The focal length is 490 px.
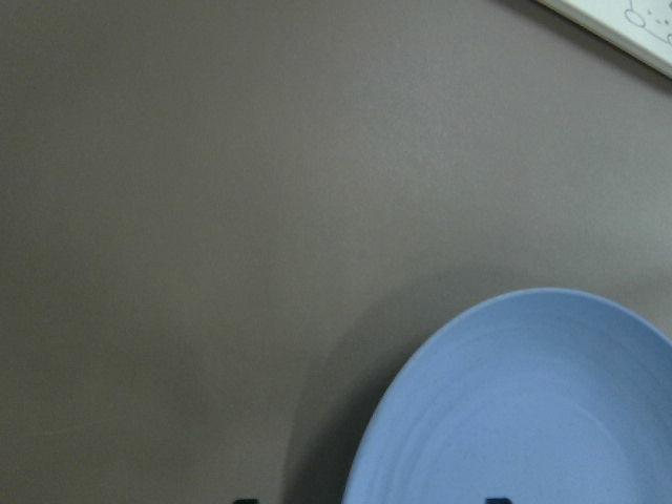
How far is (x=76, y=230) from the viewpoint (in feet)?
0.621

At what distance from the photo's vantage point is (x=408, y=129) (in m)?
0.257

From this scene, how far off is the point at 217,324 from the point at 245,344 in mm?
14

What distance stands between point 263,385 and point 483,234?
0.450ft

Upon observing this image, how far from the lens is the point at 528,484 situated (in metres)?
0.226

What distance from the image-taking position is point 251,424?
194mm

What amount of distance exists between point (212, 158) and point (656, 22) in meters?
0.349

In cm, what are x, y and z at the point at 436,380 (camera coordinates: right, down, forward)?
(4.3, 5.4, 21.1)

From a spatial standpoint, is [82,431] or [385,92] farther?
[385,92]

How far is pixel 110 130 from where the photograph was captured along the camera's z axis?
203 millimetres

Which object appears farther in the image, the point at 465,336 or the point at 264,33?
the point at 264,33

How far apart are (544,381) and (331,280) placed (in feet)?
0.386

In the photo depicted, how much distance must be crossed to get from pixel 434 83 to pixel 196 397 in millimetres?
202

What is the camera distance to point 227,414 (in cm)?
19.2

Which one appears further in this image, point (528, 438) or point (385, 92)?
point (385, 92)

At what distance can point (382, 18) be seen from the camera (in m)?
0.269

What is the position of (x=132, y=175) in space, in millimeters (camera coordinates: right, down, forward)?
(-84, -33, 202)

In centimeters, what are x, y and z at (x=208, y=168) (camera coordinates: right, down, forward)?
(-5.6, -3.8, 21.4)

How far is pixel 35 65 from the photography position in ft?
0.654

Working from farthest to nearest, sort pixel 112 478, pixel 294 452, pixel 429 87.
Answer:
pixel 429 87
pixel 294 452
pixel 112 478

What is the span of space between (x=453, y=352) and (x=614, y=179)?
17.4 cm

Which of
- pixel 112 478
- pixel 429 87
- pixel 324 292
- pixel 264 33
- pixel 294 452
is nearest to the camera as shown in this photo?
pixel 112 478

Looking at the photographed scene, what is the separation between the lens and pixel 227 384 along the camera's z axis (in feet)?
0.638
